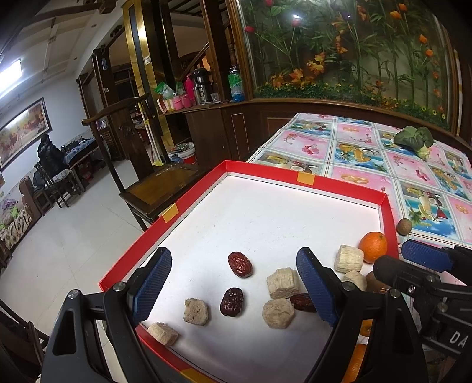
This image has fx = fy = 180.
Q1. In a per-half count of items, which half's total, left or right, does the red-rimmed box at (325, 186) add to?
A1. right

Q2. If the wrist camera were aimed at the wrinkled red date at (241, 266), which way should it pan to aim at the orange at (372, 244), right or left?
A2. right

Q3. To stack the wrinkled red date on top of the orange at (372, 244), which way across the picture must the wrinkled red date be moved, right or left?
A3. right

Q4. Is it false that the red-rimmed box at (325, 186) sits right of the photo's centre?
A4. no

